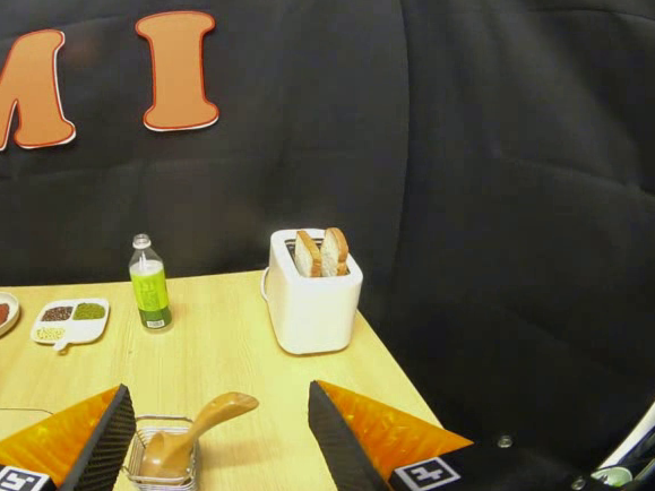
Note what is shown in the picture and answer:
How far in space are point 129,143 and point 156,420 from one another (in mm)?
614

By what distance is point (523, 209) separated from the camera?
0.67 metres

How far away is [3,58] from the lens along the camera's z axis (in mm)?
438

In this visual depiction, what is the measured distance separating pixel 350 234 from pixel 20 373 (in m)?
0.81

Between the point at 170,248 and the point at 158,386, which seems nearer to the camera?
the point at 158,386

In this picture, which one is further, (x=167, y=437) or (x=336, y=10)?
(x=336, y=10)

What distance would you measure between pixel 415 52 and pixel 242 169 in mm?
563

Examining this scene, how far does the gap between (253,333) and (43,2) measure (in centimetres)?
91.0

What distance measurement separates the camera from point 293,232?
2.182 ft

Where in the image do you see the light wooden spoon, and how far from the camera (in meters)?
(194,431), 0.285 meters

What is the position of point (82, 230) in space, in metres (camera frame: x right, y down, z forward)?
(-0.559, -0.037, 0.694)

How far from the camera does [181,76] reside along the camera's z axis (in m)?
0.63

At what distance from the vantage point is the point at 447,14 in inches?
26.08

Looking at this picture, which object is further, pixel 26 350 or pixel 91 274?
pixel 91 274

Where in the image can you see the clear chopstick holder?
(160, 485)

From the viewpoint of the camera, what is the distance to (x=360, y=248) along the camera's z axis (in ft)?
3.15

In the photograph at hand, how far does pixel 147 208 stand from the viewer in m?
0.73

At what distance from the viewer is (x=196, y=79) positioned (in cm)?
64.1

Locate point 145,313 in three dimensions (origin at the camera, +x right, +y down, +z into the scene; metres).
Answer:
(-0.314, 0.143, 0.572)
